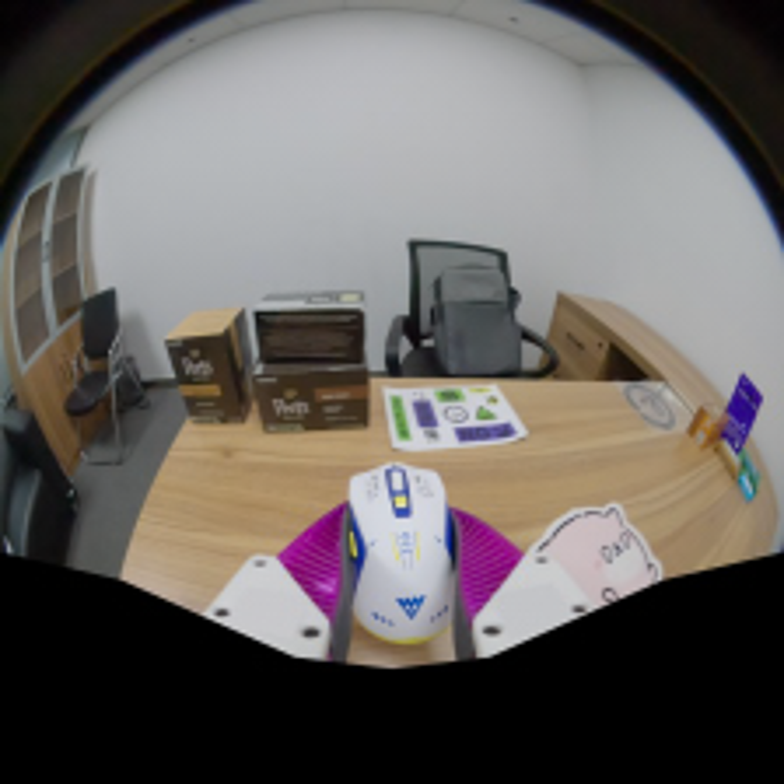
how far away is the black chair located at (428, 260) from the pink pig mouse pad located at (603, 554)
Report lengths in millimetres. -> 1127
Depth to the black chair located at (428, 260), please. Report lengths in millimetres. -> 1124
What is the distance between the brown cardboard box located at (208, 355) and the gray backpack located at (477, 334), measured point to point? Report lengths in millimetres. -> 909
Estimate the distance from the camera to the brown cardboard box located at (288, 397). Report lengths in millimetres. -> 373
